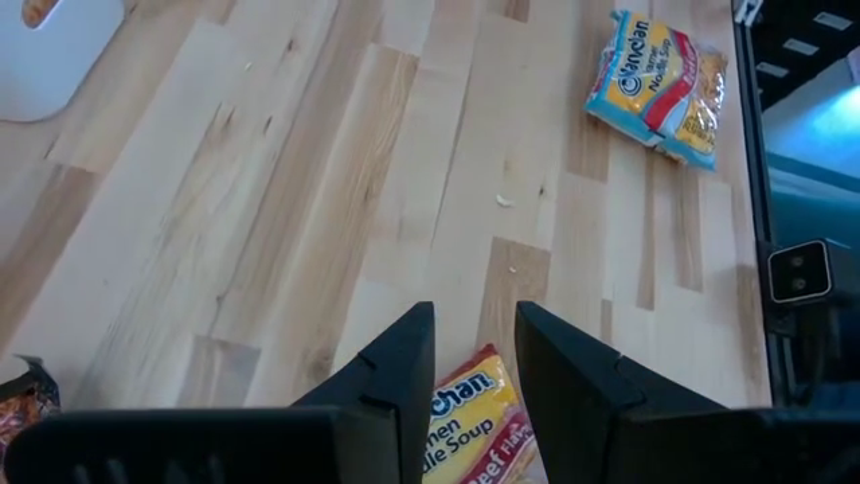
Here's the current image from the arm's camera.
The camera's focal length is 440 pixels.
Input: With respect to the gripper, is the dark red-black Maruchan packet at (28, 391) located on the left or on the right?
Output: Left.
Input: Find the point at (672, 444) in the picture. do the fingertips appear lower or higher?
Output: Higher.
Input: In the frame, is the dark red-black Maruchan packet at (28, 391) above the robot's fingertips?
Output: No.
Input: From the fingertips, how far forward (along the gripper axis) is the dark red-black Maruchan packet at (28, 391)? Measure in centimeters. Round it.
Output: Approx. 7 centimeters.
